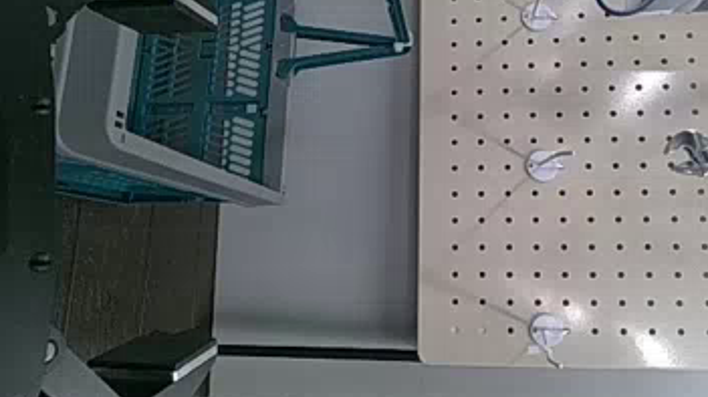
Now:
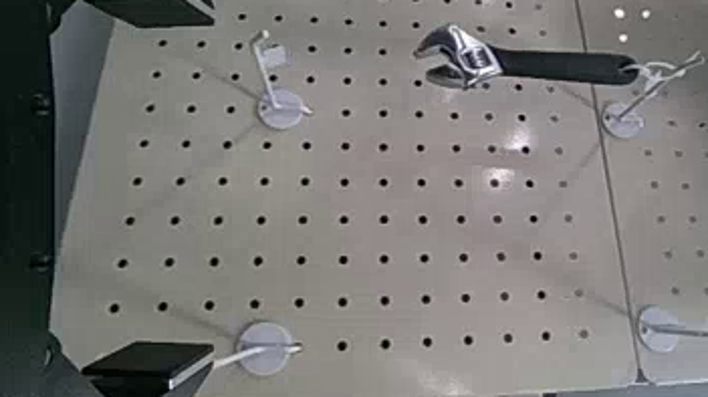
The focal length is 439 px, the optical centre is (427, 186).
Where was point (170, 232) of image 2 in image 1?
[480, 255]
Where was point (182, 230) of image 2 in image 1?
[487, 254]
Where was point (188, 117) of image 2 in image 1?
[479, 174]
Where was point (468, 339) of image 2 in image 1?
[681, 331]
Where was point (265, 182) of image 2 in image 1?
[536, 220]
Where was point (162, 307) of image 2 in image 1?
[482, 302]
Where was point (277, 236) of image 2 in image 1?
[548, 258]
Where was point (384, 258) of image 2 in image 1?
[621, 274]
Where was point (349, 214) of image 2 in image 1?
[595, 243]
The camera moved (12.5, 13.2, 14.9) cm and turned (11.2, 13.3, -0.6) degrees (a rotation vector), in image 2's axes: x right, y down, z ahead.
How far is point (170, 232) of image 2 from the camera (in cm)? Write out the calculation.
Match in image 1: (480, 255)
Lens distortion: small
With the camera's turn undone = (480, 255) rotated by (-11.2, -13.3, 0.6) degrees = (376, 347)
Disparity in x = 376 - 170 = 206 px
Pixels from centre = 376 - 427 = -51 px
Depth = (focal length * move right - pixels from centre * move ahead) / disparity = (439 * 12.5 - (-51) * 14.9) / 206 = (5487.5 - (-759.9)) / 206 = 6247.4 / 206 = 30.3 cm
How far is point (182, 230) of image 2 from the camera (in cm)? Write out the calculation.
Match in image 1: (487, 254)
Lens distortion: small
With the camera's turn undone = (487, 254) rotated by (-11.2, -13.3, 0.6) degrees = (383, 346)
Disparity in x = 383 - 182 = 201 px
Pixels from centre = 383 - 427 = -44 px
Depth = (focal length * move right - pixels from centre * move ahead) / disparity = (439 * 12.5 - (-44) * 14.9) / 201 = (5487.5 - (-655.6)) / 201 = 6143.1 / 201 = 30.6 cm
